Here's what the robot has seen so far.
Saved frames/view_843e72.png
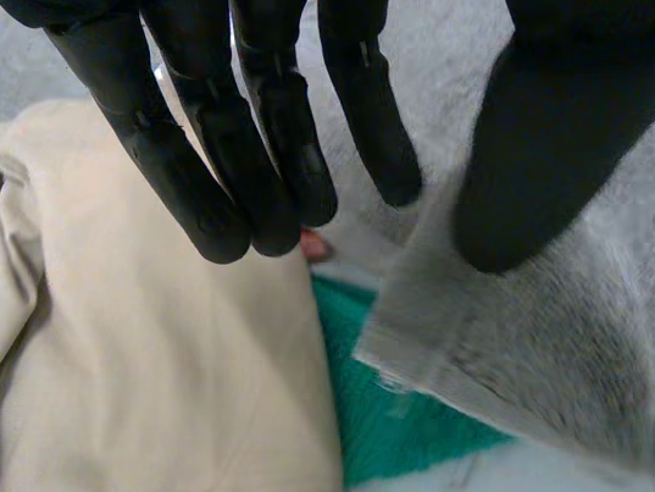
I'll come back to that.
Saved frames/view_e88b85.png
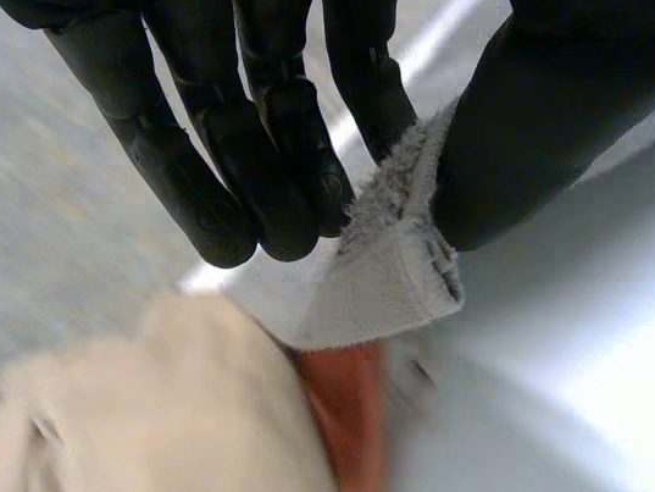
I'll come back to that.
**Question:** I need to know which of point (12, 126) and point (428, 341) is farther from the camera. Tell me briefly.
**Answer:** It would be point (12, 126).

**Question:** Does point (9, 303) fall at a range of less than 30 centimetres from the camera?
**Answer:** No.

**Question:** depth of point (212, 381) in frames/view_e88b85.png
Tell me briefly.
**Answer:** It's roughly 23 centimetres from the lens.

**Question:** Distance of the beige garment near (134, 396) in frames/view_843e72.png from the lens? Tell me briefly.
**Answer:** Approximately 18 centimetres.

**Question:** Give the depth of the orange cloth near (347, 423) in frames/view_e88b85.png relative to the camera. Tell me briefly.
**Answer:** Looks like 22 centimetres.

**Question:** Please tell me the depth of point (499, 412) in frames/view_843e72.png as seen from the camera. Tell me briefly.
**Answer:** Depth: 13 centimetres.

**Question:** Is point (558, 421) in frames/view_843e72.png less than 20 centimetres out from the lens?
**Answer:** Yes.

